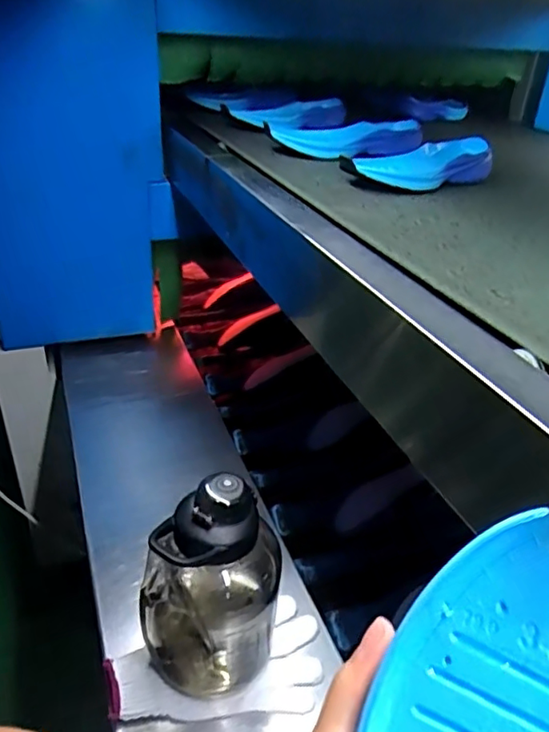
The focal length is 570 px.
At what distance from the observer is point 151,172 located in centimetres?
95.0

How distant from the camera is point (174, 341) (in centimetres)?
111.3

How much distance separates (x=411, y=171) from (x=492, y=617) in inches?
23.78

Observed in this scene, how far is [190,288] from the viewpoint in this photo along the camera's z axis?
132.6 centimetres

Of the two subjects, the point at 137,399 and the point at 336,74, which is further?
the point at 336,74

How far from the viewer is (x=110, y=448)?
34.15 inches

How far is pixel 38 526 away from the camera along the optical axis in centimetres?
122.2

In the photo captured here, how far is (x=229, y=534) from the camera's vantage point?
19.38 inches

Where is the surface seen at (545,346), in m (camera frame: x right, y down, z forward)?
(0.175, -0.013, 0.371)

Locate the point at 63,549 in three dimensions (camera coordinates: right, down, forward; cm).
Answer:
(-46.0, 40.1, 125.0)

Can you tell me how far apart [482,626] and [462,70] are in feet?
4.10

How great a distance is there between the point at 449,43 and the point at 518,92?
9.44 inches

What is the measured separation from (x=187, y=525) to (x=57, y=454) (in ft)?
2.40

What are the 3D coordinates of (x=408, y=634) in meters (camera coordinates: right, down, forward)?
(0.047, 0.093, 0.199)

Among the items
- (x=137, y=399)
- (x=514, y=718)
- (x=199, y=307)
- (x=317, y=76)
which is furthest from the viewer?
(x=199, y=307)

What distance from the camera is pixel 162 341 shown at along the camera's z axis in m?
1.10

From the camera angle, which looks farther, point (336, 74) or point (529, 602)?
point (336, 74)

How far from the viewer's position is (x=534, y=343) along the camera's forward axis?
37.4cm

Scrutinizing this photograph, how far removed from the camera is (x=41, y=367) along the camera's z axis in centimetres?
100.1

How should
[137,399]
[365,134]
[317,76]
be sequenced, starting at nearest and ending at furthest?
[365,134], [137,399], [317,76]

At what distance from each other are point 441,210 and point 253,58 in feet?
1.69

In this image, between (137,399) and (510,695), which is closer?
(510,695)

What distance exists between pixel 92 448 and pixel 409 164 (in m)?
0.60
